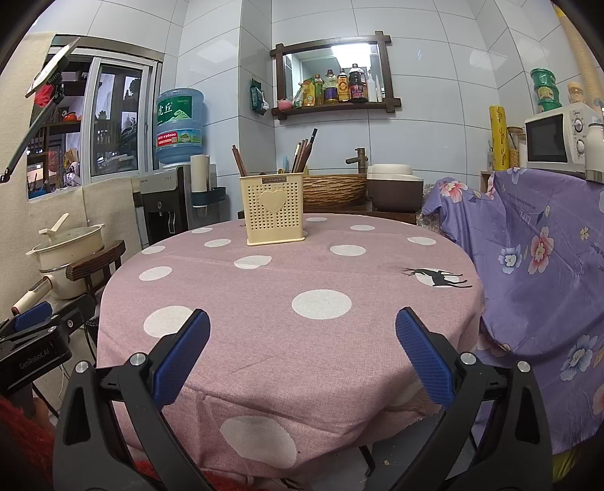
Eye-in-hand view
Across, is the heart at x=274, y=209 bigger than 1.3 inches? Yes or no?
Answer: yes
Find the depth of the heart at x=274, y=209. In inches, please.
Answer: 20 inches
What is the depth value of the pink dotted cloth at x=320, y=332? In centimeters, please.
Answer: 22 centimeters
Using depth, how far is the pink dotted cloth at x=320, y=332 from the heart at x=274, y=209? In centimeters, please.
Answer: 34 centimeters
